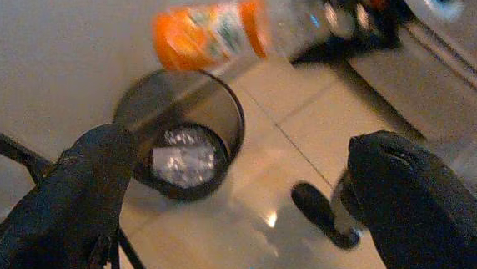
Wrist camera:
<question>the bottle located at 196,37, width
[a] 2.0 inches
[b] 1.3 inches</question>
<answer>[a] 2.0 inches</answer>
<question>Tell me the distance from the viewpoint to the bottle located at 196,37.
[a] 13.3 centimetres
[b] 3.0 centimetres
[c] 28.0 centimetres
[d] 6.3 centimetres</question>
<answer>[c] 28.0 centimetres</answer>
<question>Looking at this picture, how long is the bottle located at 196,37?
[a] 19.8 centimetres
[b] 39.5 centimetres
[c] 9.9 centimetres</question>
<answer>[c] 9.9 centimetres</answer>
